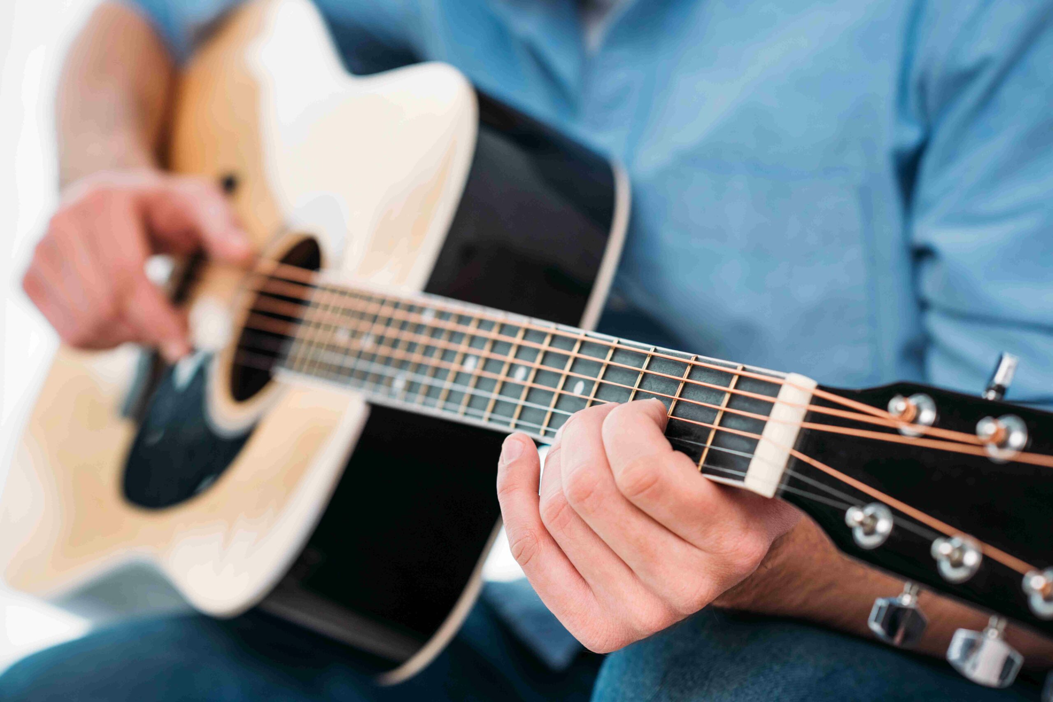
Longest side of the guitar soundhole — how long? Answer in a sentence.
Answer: It's about 109 millimeters long.
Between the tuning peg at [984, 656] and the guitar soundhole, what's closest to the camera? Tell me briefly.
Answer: Closer: the tuning peg
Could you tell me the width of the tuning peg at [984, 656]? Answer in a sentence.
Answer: It measures about 20 millimeters.
